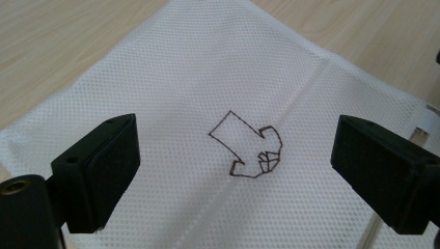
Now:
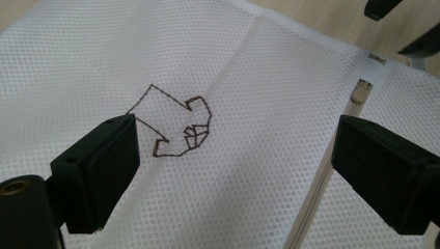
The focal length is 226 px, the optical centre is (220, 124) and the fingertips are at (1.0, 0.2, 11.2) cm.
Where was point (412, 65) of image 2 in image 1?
out of view
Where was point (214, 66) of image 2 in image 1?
[284, 100]
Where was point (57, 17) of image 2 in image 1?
[152, 42]
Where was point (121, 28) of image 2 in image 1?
[204, 57]
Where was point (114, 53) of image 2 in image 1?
[198, 78]
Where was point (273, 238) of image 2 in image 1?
out of view
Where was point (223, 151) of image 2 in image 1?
[292, 178]
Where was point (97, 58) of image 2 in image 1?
[182, 81]
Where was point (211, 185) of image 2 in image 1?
[280, 207]
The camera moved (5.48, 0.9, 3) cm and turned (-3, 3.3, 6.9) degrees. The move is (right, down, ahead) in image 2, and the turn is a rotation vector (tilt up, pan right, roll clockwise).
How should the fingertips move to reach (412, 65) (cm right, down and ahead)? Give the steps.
Match in image 1: out of view, so can't triangulate
Depth by eye ≈ 21.2 cm
Right of the camera ≈ 18.3 cm
Down from the camera ≈ -5.6 cm
From the fingertips = (right, down, depth) - fingertips = (18.3, -5.6, 21.2) - (1.0, 0.2, 11.2) = (17.3, -5.8, 10.0) cm
Between the fingers? no
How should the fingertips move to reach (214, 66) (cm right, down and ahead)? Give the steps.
Match in image 1: (284, 100)
Lens distortion: small
With the camera's turn undone = (284, 100) rotated by (3, -3.3, -6.9) degrees = (267, 82)
Parallax in x = 267 - 214 = 53 px
Pixels from centre = 267 - 220 = 47 px
Depth = (focal length × move right - pixels from centre × move ahead) / parallax = (226 × 5.48 - 47 × 3) / 53 = (1238.48 - 141) / 53 = 1097.48 / 53 = 20.7 cm
Right of the camera = (x - centre x) × depth / focal length = (214 - 220) × 20.7 / 226 = -0.5 cm
Down from the camera = (y - centre y) × depth / focal length = (66 - 124) × 20.7 / 226 = -5.3 cm
From the fingertips = (right, down, depth) - fingertips = (-0.5, -5.3, 20.7) - (1.0, 0.2, 11.2) = (-1.5, -5.5, 9.5) cm
Between the fingers? no
